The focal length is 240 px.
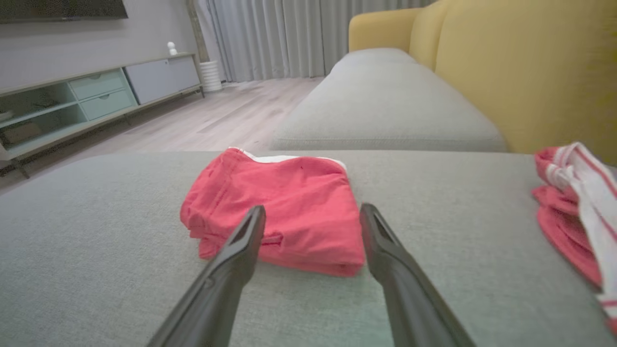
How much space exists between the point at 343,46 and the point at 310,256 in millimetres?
3451

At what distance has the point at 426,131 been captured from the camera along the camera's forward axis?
0.513m

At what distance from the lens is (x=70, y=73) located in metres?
1.713

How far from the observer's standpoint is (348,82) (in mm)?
946

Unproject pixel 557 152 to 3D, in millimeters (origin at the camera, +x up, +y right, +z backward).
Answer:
(43, 259, -238)

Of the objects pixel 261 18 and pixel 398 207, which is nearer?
pixel 398 207

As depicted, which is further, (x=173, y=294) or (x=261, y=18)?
(x=261, y=18)

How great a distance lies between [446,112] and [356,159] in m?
0.353

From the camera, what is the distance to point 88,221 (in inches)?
11.61

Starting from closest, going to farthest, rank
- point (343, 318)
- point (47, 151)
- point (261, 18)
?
1. point (343, 318)
2. point (47, 151)
3. point (261, 18)

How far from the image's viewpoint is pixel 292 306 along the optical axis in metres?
0.175

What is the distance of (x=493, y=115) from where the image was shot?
61.2 cm

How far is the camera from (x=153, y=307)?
18.8cm

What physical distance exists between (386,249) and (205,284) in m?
0.059

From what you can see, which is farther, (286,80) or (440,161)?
(286,80)

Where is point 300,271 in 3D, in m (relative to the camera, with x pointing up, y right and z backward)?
(-0.065, -0.007, -0.198)

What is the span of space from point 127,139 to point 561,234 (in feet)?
7.522

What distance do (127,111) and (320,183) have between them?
7.733 ft

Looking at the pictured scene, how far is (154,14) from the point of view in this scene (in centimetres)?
235.0

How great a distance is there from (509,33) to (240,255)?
821mm

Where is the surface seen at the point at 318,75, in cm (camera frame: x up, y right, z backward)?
(161.6, 13.7, -328.6)

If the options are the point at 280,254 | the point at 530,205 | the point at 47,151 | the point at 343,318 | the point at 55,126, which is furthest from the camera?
the point at 47,151

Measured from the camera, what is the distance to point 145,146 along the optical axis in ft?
5.300
